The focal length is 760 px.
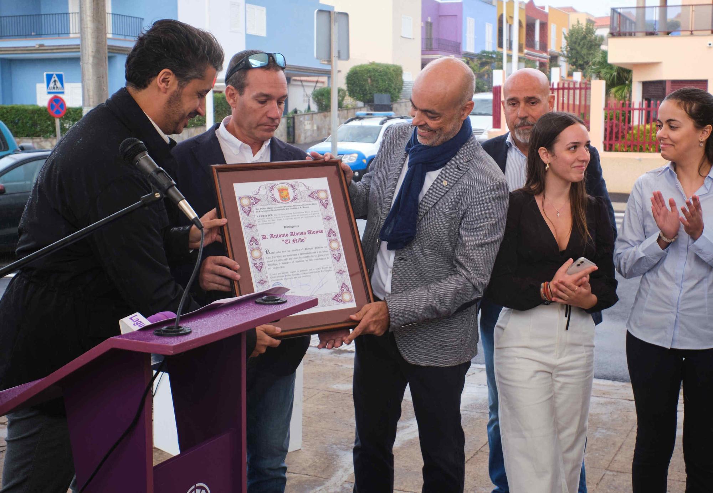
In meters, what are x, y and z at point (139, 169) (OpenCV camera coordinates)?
(-0.67, -0.24, 2.34)

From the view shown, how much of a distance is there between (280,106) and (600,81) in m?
17.0

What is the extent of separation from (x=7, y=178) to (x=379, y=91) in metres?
31.7

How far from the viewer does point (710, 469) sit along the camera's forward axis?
3.47 meters

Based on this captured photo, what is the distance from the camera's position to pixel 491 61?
2174 inches

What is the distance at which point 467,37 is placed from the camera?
2274 inches

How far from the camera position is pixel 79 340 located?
2.58 meters

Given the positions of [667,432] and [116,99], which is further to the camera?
[667,432]

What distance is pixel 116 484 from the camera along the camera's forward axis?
2164mm

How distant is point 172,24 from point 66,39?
32.2m

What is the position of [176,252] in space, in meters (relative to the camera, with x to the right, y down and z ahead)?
(-0.72, 0.02, 3.07)

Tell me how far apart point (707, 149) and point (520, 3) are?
66317 mm

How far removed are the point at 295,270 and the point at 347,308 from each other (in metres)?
0.28

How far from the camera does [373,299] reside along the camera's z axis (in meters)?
3.36

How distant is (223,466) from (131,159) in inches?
38.9

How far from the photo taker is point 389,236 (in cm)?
337

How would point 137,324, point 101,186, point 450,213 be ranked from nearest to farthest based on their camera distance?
point 137,324 < point 101,186 < point 450,213

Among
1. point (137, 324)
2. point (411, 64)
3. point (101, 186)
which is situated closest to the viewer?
point (137, 324)

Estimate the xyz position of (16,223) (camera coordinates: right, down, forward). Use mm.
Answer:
(-5059, -337, 11352)

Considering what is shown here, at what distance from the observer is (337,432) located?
503cm

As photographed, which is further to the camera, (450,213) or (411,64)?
(411,64)

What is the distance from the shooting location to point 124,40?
31188 mm

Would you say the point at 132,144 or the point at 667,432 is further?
the point at 667,432
